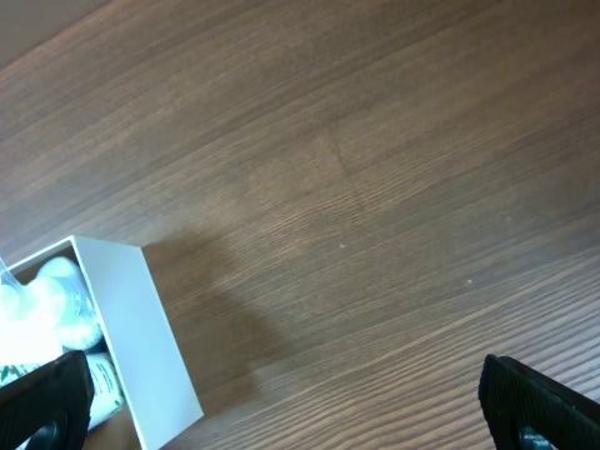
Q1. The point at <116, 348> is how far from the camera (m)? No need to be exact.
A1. 0.31m

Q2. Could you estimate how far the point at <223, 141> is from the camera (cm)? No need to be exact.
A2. 43cm

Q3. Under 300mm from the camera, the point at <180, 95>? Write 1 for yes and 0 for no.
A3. 0

